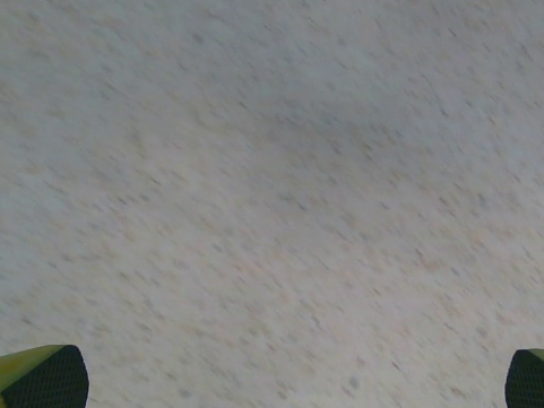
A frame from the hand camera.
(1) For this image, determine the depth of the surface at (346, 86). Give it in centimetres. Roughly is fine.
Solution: 29 cm
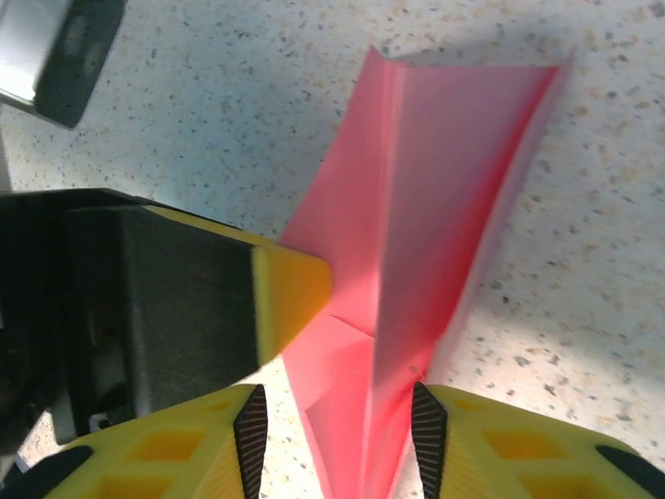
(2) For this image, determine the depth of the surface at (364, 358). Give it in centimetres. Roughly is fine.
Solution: 15 cm
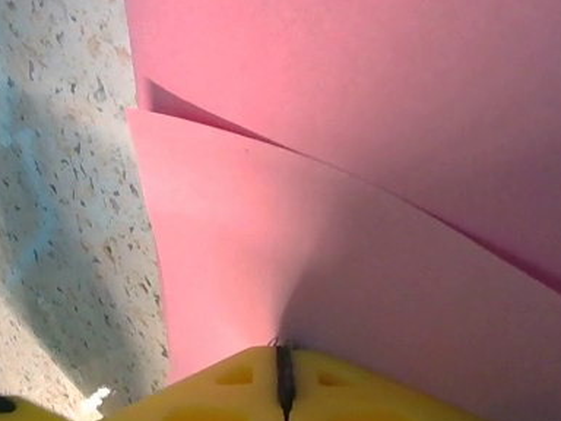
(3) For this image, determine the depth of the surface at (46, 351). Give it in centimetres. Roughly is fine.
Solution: 19 cm
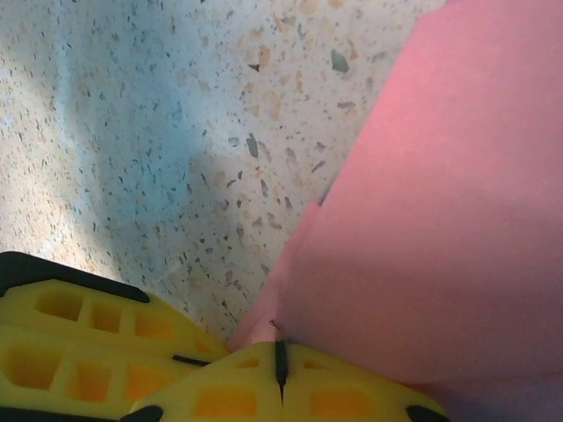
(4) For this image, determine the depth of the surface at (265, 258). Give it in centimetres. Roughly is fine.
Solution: 9 cm
